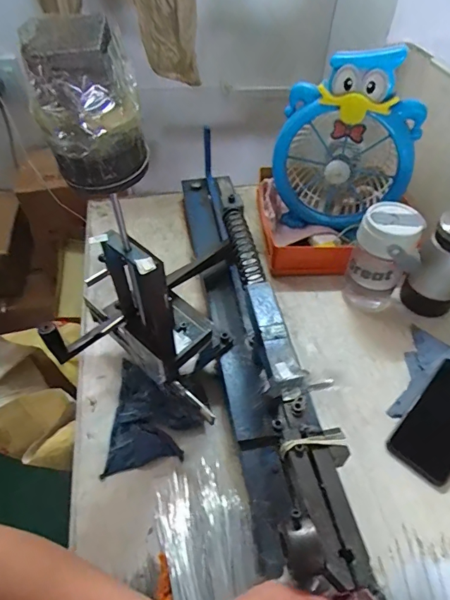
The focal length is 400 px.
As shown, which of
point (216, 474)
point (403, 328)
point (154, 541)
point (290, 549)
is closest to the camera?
point (290, 549)

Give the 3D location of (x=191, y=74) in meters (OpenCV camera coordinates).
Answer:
(-0.060, -0.403, 0.712)

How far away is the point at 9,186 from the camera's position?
119.2cm

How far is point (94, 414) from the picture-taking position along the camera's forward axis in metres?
0.529

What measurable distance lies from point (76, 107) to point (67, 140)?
0.020m

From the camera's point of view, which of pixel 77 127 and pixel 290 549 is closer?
pixel 77 127

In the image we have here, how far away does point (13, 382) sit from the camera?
707 millimetres

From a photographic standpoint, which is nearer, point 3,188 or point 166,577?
point 166,577

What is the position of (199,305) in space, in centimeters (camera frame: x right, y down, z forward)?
(-4.2, 0.9, 66.9)

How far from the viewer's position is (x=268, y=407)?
1.529ft

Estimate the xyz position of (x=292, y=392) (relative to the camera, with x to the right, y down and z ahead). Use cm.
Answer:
(6.4, 8.7, 37.8)

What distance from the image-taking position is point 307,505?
312 millimetres

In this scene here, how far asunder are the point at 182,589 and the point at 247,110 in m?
1.051

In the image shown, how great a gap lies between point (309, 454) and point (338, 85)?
0.538 metres

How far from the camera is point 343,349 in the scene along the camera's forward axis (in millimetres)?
601

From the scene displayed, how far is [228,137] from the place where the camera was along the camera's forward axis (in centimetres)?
110.6

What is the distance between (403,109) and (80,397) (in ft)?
2.105

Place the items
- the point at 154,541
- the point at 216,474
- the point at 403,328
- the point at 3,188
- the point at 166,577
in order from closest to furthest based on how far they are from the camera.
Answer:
1. the point at 166,577
2. the point at 154,541
3. the point at 216,474
4. the point at 403,328
5. the point at 3,188

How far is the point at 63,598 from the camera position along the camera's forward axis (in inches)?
11.11

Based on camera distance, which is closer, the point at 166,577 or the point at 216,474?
the point at 166,577

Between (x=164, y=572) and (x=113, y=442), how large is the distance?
165mm

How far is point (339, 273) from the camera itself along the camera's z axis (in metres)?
0.684

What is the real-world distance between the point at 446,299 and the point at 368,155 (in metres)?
0.335
